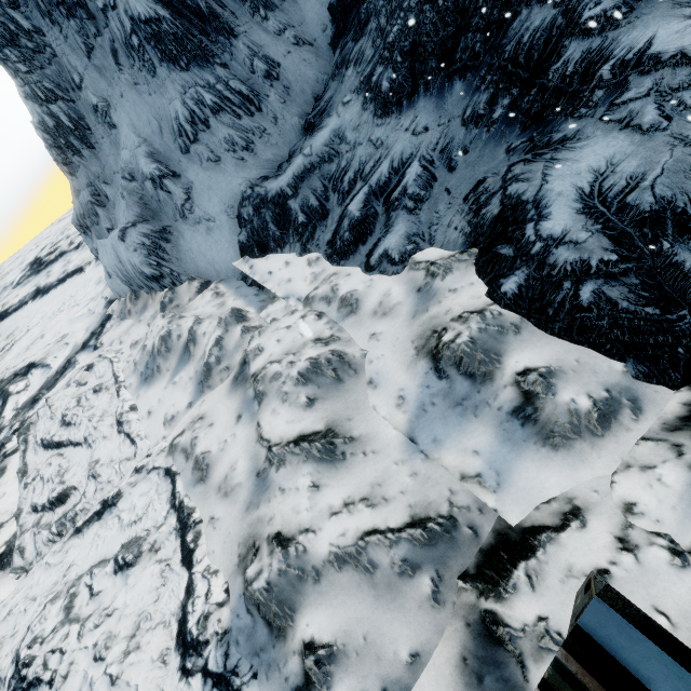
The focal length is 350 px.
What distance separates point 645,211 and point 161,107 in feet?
49.2

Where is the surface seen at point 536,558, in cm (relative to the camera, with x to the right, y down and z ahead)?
(231, 258, 418)

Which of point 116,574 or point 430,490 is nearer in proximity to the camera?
point 430,490

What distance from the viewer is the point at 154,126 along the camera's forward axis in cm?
1280

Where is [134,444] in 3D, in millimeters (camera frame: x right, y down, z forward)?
(-5790, 2710, 9477)

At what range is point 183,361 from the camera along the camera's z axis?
10445mm

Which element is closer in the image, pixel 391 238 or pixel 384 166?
pixel 391 238

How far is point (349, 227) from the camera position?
9.21 metres

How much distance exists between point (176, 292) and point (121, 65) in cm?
826

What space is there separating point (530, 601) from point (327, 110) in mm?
13695

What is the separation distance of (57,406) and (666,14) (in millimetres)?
18069

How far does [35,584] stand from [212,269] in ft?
32.5

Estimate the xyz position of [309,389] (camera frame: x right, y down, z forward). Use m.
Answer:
(-0.77, 0.92, 7.31)

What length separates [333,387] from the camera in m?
7.26

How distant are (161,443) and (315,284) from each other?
5819 mm

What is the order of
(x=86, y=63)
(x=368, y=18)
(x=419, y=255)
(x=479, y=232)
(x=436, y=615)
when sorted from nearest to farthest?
(x=436, y=615) < (x=479, y=232) < (x=419, y=255) < (x=368, y=18) < (x=86, y=63)

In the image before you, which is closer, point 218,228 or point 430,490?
point 430,490

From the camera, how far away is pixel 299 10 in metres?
12.9

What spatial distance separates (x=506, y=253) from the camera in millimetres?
6129

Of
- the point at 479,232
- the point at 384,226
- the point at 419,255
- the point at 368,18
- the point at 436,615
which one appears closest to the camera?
the point at 436,615

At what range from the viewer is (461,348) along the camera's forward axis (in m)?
5.86

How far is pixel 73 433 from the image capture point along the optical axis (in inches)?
426

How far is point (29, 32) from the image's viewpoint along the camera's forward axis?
12.4m
